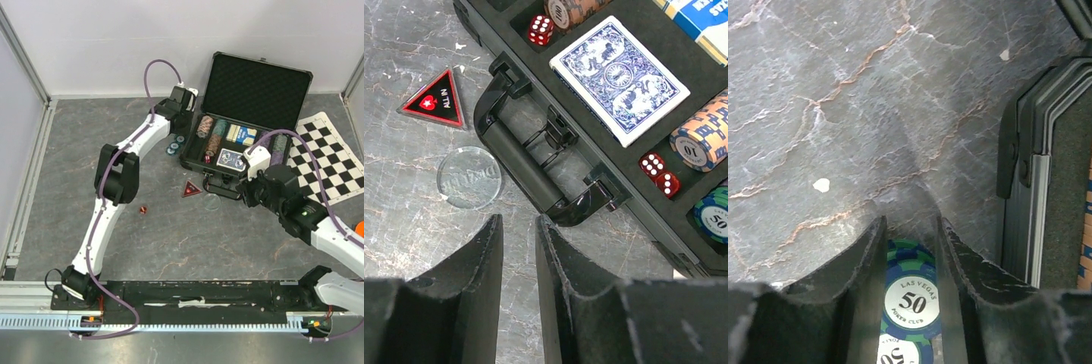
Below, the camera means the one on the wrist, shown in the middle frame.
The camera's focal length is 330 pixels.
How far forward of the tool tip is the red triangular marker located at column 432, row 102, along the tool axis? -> Roughly 17.2 centimeters.
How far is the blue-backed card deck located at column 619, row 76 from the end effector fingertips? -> Roughly 16.1 centimeters.
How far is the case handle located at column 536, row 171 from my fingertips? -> Roughly 12.9 centimeters.
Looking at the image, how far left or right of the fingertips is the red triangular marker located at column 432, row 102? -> Left 8.3 centimeters.
